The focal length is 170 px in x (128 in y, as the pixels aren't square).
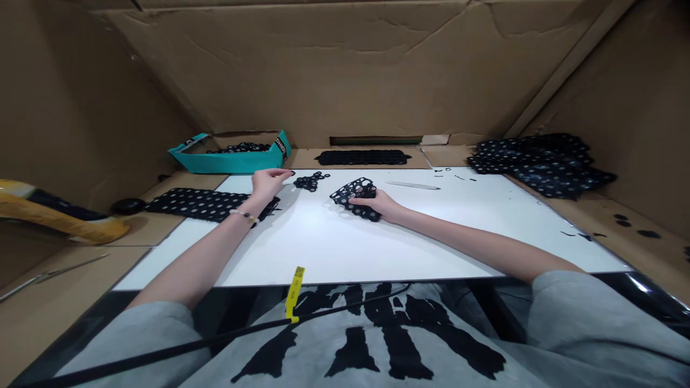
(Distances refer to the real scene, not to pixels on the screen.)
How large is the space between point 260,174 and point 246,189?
0.470 feet

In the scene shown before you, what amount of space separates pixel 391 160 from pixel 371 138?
0.181m

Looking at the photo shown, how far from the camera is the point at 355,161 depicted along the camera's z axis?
58.4 centimetres

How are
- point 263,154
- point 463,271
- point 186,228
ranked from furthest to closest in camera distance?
point 263,154
point 186,228
point 463,271

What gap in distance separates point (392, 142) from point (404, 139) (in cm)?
4.9

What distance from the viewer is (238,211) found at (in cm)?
32.0

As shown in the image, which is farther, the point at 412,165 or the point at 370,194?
the point at 412,165

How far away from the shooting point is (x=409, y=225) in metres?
0.346

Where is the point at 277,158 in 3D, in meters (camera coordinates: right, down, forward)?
(-0.220, -0.134, 0.521)

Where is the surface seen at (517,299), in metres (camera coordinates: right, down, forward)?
(0.326, 0.281, 0.340)

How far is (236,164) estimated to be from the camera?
0.505 metres

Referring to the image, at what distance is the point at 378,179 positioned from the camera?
1.693 ft

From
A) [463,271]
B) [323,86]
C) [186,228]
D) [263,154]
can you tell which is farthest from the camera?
[323,86]

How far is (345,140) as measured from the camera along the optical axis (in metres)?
0.684

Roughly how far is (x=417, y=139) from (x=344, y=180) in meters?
0.410

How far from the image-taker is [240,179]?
1.764ft

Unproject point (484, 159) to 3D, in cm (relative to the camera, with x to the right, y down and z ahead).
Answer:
(44.3, -14.3, 57.8)

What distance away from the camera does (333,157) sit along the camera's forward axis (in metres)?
0.610

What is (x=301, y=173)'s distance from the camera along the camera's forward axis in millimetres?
550

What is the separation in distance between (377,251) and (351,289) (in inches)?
3.72

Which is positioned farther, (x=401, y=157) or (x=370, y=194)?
(x=401, y=157)

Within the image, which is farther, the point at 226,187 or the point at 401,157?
the point at 401,157

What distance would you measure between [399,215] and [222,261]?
0.332 meters
